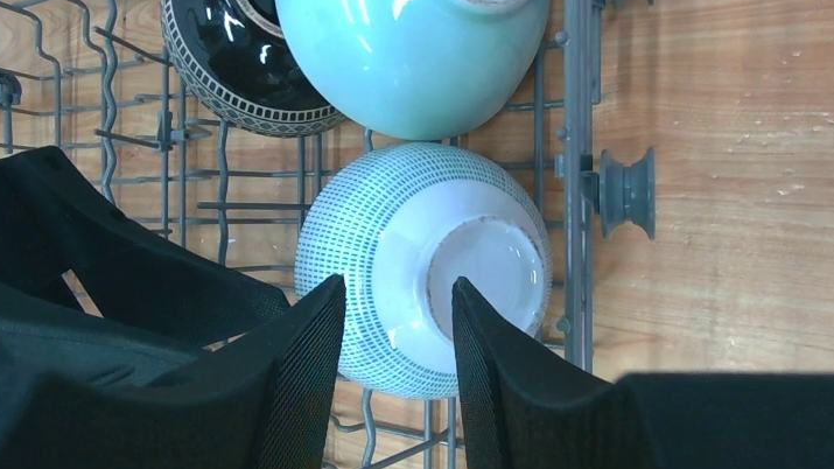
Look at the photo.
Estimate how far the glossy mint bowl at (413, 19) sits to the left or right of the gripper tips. 0.4 cm to the right
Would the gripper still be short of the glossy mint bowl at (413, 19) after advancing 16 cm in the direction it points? no
